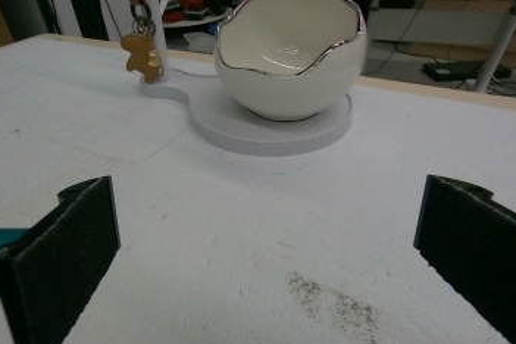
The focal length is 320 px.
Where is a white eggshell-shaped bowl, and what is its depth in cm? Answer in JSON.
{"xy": [291, 41], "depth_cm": 32.5}
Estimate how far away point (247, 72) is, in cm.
25.3
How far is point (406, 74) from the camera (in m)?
1.956
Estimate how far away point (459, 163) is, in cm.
26.2
